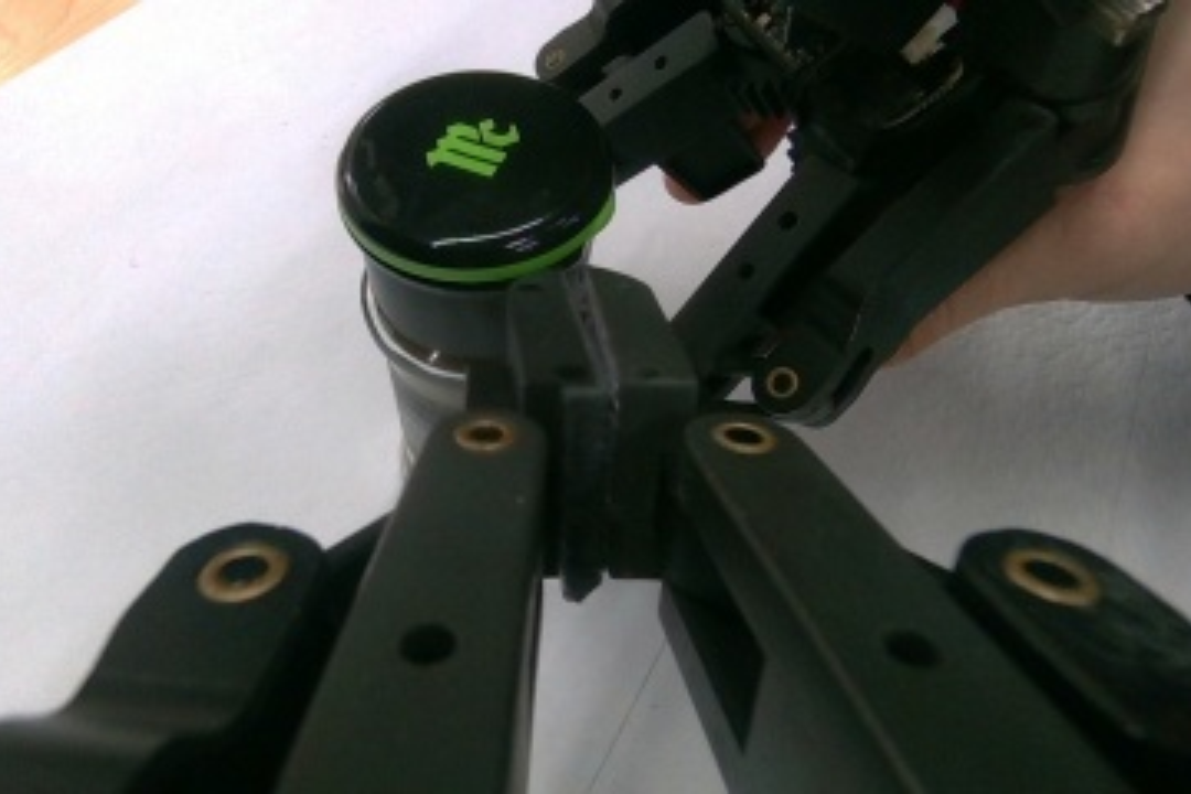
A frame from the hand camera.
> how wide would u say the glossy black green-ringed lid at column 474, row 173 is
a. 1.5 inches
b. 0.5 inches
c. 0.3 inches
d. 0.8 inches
a
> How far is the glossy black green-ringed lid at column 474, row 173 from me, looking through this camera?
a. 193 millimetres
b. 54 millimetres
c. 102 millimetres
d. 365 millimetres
c
